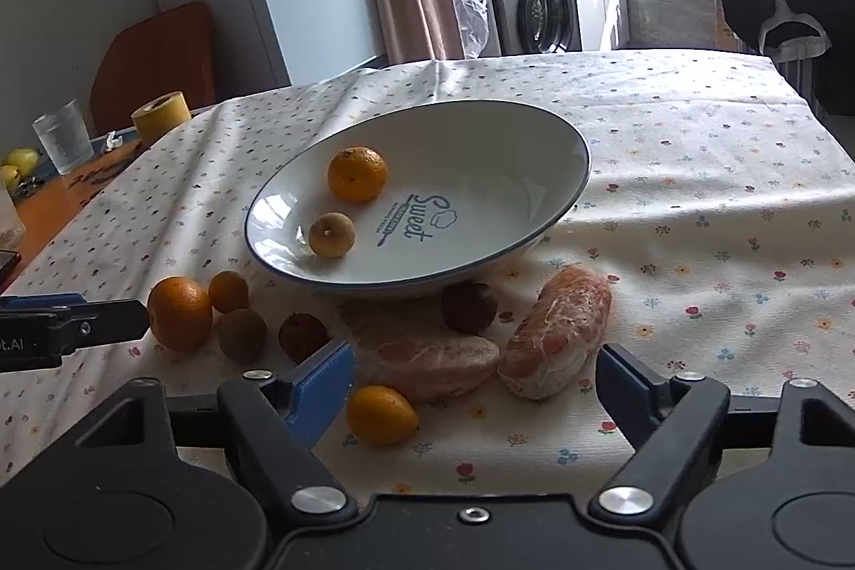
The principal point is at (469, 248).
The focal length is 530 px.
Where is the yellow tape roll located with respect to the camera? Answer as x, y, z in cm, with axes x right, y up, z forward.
(-41.3, 14.3, 59.3)
